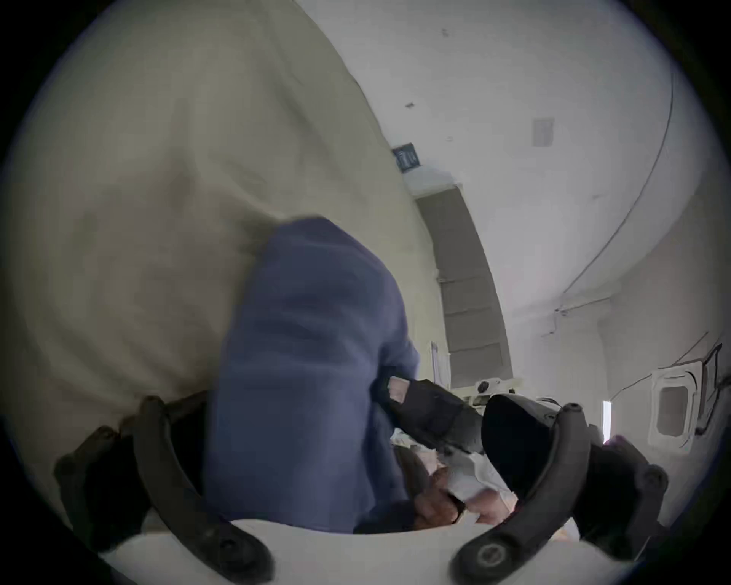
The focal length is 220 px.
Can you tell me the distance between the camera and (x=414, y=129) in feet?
2.951

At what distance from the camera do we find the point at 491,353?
810 millimetres

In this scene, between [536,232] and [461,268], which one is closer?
[461,268]

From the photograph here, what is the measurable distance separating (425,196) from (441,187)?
14.2cm

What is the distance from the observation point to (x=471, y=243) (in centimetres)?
101.5

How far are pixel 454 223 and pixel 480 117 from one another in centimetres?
63.3

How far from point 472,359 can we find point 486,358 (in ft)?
0.197

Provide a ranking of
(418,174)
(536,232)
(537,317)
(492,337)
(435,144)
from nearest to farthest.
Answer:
(492,337), (435,144), (418,174), (536,232), (537,317)

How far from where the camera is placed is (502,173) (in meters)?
1.110

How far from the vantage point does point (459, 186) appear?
120.2cm

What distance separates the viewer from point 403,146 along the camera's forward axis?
100.5cm

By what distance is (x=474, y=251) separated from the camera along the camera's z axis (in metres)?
0.994

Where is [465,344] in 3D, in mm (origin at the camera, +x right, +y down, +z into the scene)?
(437, 225, 865)

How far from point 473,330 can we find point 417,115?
107.9cm

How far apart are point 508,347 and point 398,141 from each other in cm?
116.0

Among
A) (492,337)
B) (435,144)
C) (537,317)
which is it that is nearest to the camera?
(492,337)

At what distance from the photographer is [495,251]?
195.9 cm

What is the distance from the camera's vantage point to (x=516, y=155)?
96.5 cm

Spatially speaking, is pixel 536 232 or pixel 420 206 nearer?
pixel 420 206

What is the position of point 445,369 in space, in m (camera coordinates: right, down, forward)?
(0.320, 0.304, 0.796)

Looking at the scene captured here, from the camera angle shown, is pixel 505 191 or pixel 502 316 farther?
pixel 505 191

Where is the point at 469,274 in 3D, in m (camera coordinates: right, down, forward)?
(0.499, -0.092, 0.963)

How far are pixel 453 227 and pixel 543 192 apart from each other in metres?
1.021
